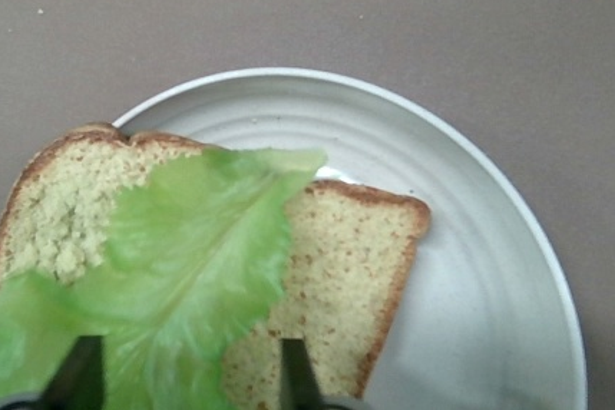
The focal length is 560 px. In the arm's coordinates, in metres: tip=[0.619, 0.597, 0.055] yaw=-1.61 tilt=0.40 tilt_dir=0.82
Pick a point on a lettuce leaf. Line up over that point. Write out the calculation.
Lettuce leaf: pixel (189, 271)
Spot straight below the gripper: (197, 364)
Error right in the image ≈ -0.003 m
Error up in the image ≈ 0.028 m
Image right, in the arm's axes = (cos(yaw), sin(yaw)) = (cos(-1.61), sin(-1.61)) = (-0.039, -0.999)
Image up, in the arm's axes = (-sin(yaw), cos(yaw)) = (0.999, -0.039)
Move = error right × image right + error up × image up = -0.003 × (-0.039, -0.999) + 0.028 × (0.999, -0.039) = (0.028, 0.002) m
New position = tip + move = (0.619, 0.597) + (0.028, 0.002) = (0.647, 0.599) m
Distance to move = √(0.028² + 0.002²) = 0.028 m
Already lined up (within 0.02 m)? 0.028 ≥ 0.02, so no
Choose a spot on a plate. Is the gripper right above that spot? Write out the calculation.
Plate: pixel (482, 353)
Spot straight below the gripper: (197, 364)
Error right in the image ≈ 0.085 m
Error up in the image ≈ -0.002 m
Image right, in the arm's axes = (cos(yaw), sin(yaw)) = (cos(-1.61), sin(-1.61)) = (-0.039, -0.999)
Image up, in the arm's axes = (-sin(yaw), cos(yaw)) = (0.999, -0.039)
Move = error right × image right + error up × image up = 0.085 × (-0.039, -0.999) + (-0.002) × (0.999, -0.039) = (-0.005, -0.085) m
New position = tip + move = (0.619, 0.597) + (-0.005, -0.085) = (0.614, 0.512) m
Distance to move = √((-0.005)² + (-0.085)²) = 0.085 m
Lined up (within 0.02 m)? 0.085 ≥ 0.02, so no
